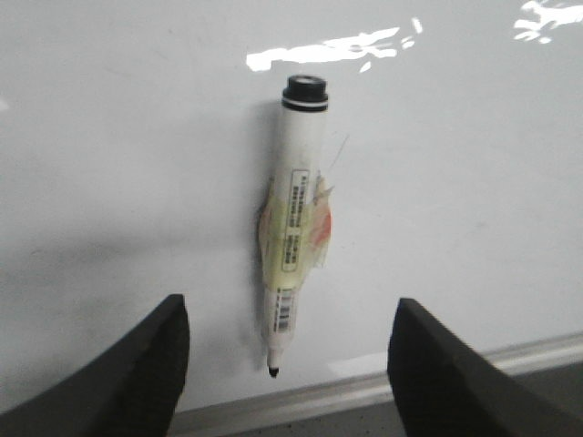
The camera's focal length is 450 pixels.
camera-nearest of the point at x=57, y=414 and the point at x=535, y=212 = The point at x=57, y=414.
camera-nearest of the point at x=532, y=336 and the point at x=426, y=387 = The point at x=426, y=387.
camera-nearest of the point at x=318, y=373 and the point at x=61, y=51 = The point at x=61, y=51.
